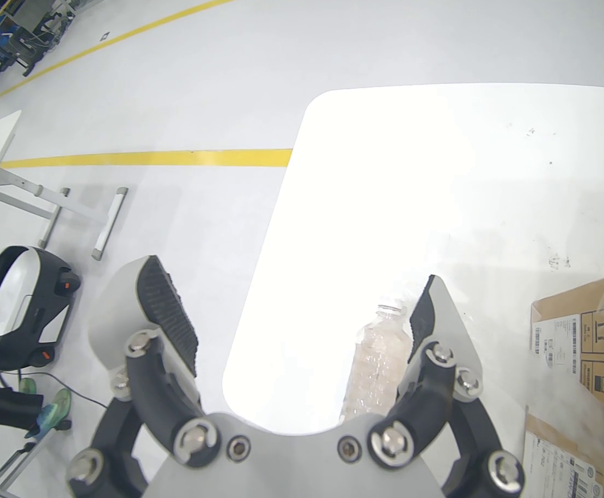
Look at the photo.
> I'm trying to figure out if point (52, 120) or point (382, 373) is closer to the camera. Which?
Point (382, 373)
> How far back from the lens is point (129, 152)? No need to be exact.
Approximately 1.7 metres
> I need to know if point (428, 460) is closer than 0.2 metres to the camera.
No
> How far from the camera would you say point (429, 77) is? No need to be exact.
Approximately 1.2 metres
